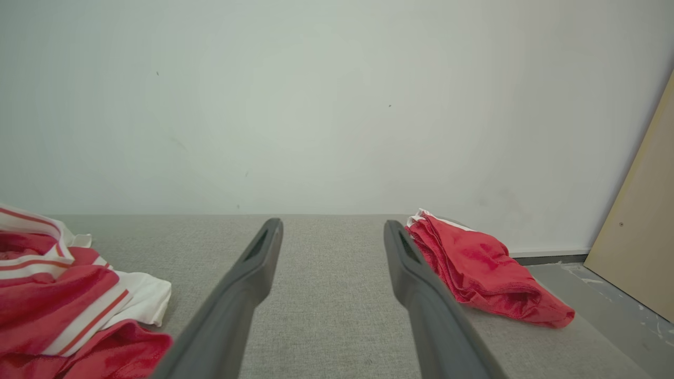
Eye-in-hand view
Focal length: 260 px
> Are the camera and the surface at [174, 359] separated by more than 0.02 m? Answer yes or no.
yes
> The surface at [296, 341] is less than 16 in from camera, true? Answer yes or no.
yes
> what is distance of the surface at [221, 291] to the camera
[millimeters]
72 mm
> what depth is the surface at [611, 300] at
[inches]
30 in
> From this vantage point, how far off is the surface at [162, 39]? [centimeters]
56 cm
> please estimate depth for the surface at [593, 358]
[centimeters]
23 cm
